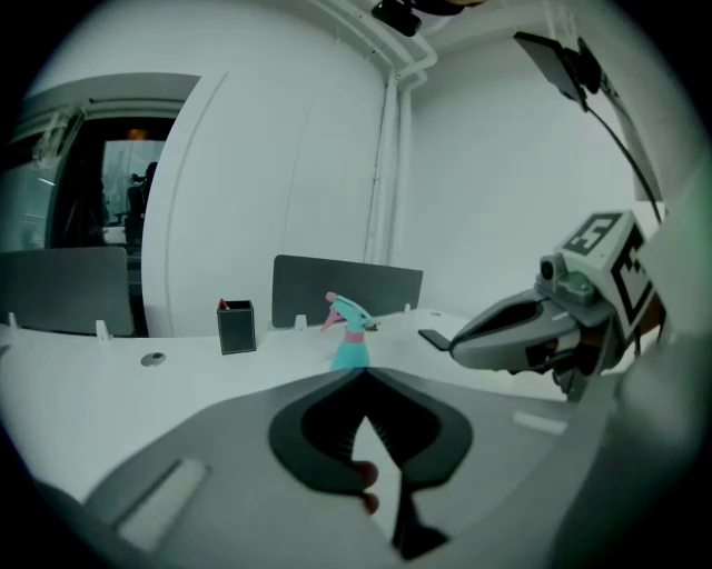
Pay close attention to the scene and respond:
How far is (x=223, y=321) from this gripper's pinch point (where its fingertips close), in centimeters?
38.0

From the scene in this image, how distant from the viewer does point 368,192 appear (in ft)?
3.206

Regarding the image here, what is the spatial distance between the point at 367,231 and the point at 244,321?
854mm

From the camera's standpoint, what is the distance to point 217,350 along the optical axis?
334 mm

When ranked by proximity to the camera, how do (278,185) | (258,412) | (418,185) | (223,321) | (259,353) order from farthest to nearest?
(418,185) > (278,185) > (259,353) > (223,321) > (258,412)

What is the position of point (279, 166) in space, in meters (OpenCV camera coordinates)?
(-0.347, -0.524, 0.612)

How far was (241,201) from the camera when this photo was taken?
0.549 metres

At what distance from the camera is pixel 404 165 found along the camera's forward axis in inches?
41.46

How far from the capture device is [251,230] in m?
0.600

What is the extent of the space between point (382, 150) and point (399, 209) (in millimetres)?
417

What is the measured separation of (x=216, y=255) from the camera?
523 mm

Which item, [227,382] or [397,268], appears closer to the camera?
[227,382]

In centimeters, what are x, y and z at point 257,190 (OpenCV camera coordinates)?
(-41.6, -38.8, 57.9)

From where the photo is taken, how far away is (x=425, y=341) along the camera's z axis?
56.7cm

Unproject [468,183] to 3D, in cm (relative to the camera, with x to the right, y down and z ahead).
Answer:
(67.1, -61.2, 82.2)

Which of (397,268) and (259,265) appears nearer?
(259,265)

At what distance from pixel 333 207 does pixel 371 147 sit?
1.806ft

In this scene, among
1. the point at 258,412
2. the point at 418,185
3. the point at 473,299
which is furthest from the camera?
the point at 418,185

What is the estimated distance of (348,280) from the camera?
640 millimetres

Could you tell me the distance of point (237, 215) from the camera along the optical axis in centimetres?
54.8

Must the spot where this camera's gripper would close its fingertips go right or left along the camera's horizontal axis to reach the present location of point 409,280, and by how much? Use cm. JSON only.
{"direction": "right", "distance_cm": 27.2}

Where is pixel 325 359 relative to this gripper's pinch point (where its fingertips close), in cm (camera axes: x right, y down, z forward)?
(-9.2, 13.8, 29.1)

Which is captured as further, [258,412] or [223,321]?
[223,321]

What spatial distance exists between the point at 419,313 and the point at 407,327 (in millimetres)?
266

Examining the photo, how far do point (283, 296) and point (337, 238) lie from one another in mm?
503

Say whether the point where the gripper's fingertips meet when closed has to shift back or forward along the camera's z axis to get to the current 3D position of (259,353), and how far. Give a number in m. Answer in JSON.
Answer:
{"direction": "forward", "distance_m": 0.261}

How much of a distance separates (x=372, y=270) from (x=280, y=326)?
0.415 meters
